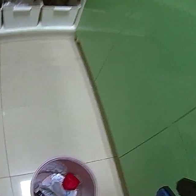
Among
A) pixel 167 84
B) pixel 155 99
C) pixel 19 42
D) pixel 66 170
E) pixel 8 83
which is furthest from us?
pixel 19 42

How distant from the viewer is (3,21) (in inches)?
34.75

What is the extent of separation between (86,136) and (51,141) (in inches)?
6.50

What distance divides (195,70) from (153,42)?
6.64 inches

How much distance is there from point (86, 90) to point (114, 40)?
1.107ft

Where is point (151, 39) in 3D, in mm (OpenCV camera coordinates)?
(161, -178, 529)

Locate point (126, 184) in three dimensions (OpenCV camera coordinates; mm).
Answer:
(125, 353, 713)

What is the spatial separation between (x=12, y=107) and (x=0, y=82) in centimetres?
15.9

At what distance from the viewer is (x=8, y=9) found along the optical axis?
32.57 inches

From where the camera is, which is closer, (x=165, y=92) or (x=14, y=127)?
(x=165, y=92)

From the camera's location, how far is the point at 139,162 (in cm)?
63.4

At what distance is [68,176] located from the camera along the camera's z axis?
0.636 metres

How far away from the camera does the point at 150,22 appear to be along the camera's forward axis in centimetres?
51.8

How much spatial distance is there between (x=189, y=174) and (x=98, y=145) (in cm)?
47.7

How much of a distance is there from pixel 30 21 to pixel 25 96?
450 millimetres

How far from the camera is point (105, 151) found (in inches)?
32.51

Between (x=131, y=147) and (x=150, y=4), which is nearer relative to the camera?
(x=150, y=4)

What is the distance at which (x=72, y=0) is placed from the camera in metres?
1.059

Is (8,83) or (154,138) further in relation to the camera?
(8,83)

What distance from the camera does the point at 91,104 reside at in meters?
0.936

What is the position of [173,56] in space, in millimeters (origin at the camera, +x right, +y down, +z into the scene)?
(197, -114, 460)

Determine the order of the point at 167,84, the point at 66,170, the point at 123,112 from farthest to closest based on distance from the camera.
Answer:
the point at 123,112 > the point at 66,170 > the point at 167,84

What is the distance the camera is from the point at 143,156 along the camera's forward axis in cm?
61.0
